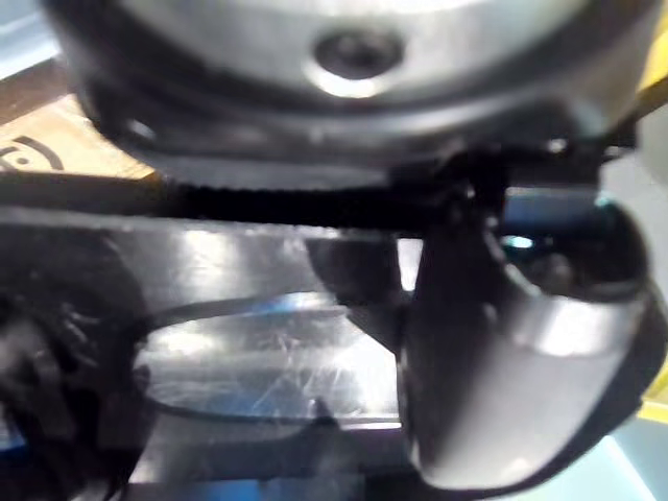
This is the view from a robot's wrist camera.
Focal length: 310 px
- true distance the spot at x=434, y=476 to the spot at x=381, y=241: 5.8 centimeters
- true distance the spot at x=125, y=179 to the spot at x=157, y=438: 10.7 centimeters
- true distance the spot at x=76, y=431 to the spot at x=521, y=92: 17.4 centimeters
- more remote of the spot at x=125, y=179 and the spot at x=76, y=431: the spot at x=76, y=431
